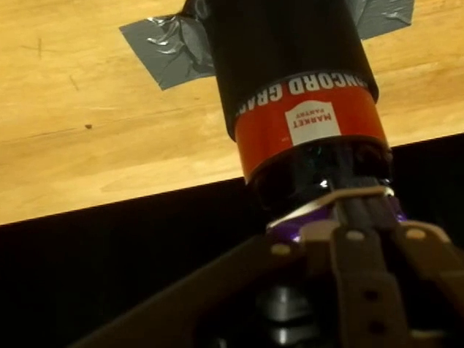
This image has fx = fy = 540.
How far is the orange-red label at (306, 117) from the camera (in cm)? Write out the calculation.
True span: about 6.7 cm
Edges: (235, 138), (372, 99)
Span in the image = sqrt((372 - 235)^2 + (138 - 99)^2) = 142 px
Depth = focal length * true span / span in the image = 540 * 6.7 / 142 = 25.5 cm
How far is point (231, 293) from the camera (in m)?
0.104
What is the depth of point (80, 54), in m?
0.304
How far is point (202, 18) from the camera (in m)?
0.282
